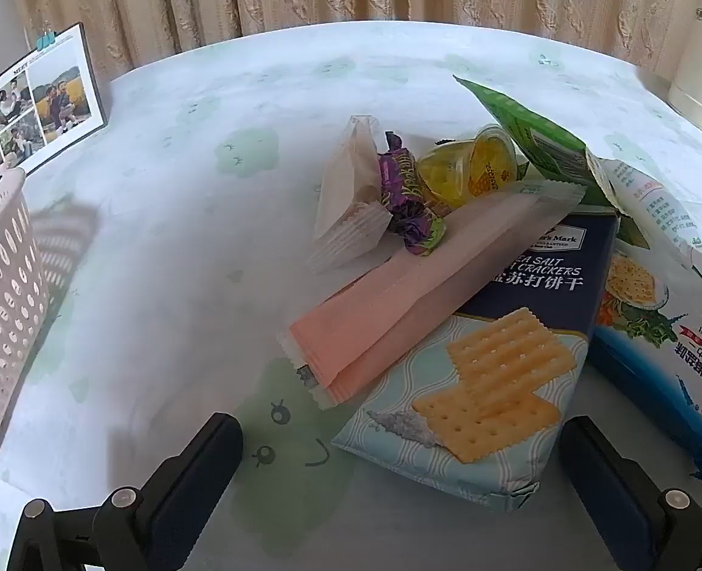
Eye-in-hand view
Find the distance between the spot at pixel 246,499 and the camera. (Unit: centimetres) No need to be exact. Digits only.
10
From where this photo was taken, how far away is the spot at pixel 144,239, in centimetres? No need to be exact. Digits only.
18
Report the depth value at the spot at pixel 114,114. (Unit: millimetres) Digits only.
357
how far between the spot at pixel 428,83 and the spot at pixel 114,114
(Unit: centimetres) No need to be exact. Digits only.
37
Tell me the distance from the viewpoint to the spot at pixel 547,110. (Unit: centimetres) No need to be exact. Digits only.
25
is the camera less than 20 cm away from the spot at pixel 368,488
yes
